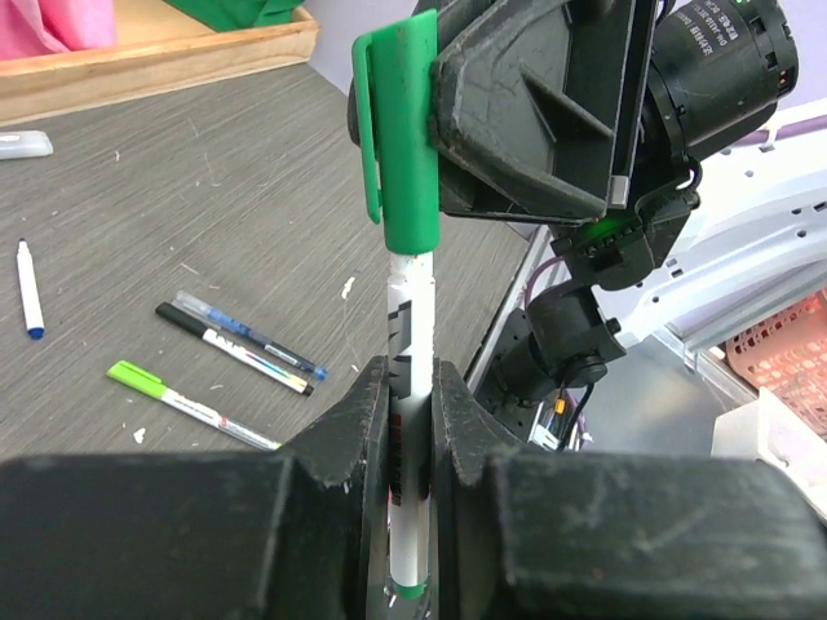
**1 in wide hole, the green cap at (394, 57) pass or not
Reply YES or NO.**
YES

